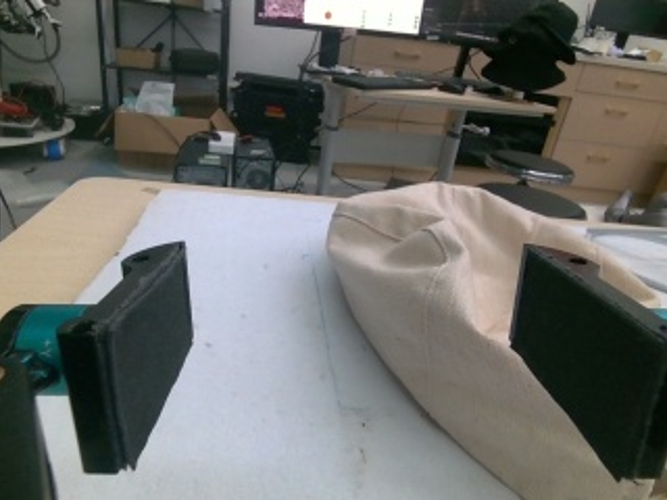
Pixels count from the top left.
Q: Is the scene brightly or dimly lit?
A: Fairly brightly lit
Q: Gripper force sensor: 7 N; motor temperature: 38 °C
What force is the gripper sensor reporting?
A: The gripper force sensor reads 7 N.
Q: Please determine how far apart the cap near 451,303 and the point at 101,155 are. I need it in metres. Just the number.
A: 2.669
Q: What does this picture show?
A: A robot gripper's two black jaws are open above a table where a beige fabric item, which looks like a hat or bag, is lying.
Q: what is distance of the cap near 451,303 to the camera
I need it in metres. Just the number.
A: 0.177
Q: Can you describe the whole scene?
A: Two black gripper jaws frame a table with a white surface and a beige fabric item on its right side. Behind it is a cluttered workspace with a desk, monitors, a stool, a cardboard box and wooden drawers. A black hat is perched near the desk in the background.
